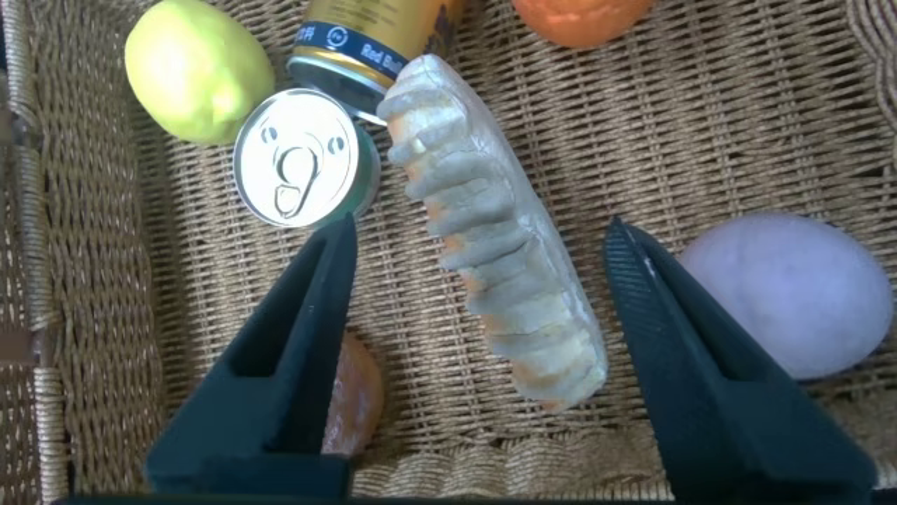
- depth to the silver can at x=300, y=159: 21 cm
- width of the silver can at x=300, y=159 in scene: 7 cm
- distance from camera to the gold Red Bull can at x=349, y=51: 18 cm
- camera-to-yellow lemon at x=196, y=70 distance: 20 cm
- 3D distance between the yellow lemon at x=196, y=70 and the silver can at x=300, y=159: 6 cm
